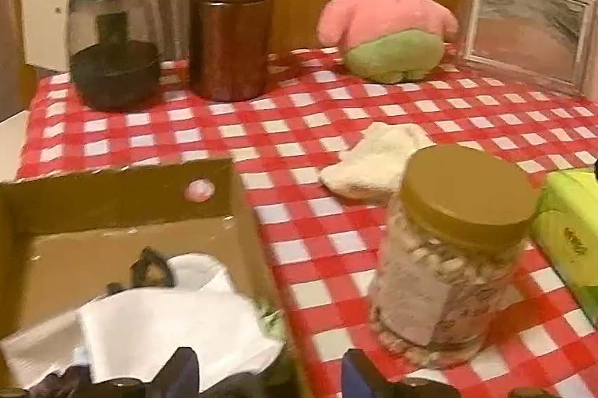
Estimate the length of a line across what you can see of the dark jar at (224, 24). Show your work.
True span ~ 10.5 cm
Opposite edges: (189, 24), (270, 25)
Span in the image = sqrt((270 - 189)**2 + (25 - 24)**2) = 81 px
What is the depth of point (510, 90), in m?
0.745
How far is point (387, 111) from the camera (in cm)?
66.9
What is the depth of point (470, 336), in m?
0.355
